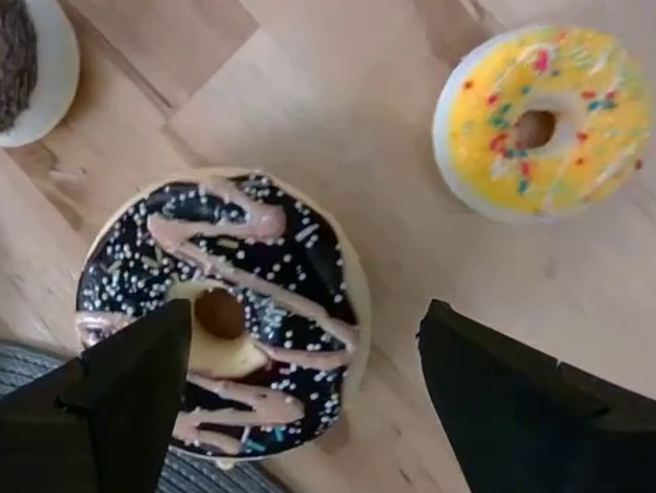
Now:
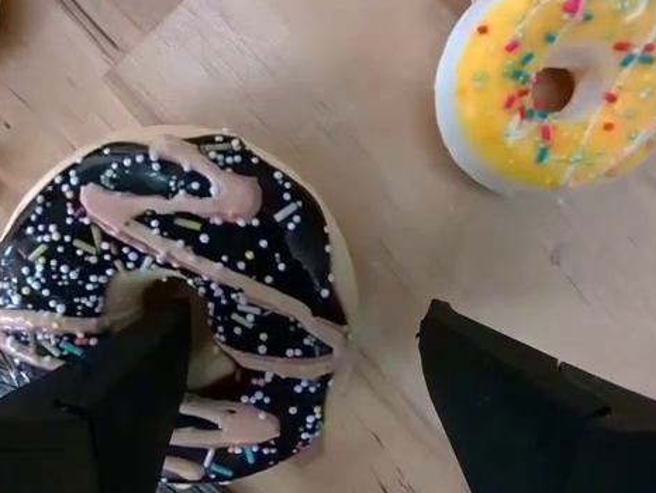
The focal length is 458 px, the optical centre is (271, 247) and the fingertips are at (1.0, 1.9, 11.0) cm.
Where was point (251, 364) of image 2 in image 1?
[279, 356]
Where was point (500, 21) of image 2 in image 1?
[482, 78]
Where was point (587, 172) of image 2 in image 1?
[564, 199]
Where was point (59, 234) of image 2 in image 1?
[131, 252]
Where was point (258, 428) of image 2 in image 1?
[286, 411]
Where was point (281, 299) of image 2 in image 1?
[303, 303]
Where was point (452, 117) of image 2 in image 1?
[447, 156]
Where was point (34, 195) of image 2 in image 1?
[113, 222]
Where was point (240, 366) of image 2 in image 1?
[271, 359]
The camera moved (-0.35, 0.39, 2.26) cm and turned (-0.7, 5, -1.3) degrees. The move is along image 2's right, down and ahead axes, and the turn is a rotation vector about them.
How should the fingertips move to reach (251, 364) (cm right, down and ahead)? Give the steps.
In image 1: (279, 356)
Lens distortion: small, but the parallax is too slight for a reliable depth
Depth by eye ~ 9.2 cm
Right of the camera = (x - centre x) * depth / focal length = (251 - 271) * 9.2 / 458 = -0.4 cm
Down from the camera = (y - centre y) * depth / focal length = (364 - 247) * 9.2 / 458 = 2.4 cm
Offset = (right, down, depth) - fingertips = (-0.4, 2.4, 9.2) - (1.0, 1.9, 11.0) = (-1.4, 0.5, -1.8) cm
Between the fingers? yes
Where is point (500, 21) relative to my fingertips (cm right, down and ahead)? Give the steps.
In image 1: (482, 78)
Lens distortion: small
Corrected for the turn = (482, 78) rotated by (0.7, -5, 1.3) degrees = (440, 82)
Disparity in y = 82 - 21 = 61 px
Pixels from centre = 82 - 247 = -165 px
Depth = (focal length * move down - pixels from centre * move ahead) / disparity = (458 * 0.39 - (-165) * 2.26) / 61 = (178.62 - (-372.9)) / 61 = 551.52 / 61 = 9.0 cm
Right of the camera = (x - centre x) * depth / focal length = (500 - 271) * 9.0 / 458 = 4.5 cm
Down from the camera = (y - centre y) * depth / focal length = (21 - 247) * 9.0 / 458 = -4.4 cm
Offset = (right, down, depth) - fingertips = (4.5, -4.4, 9.0) - (1.0, 1.9, 11.0) = (3.5, -6.3, -2.0) cm
Between the fingers? no
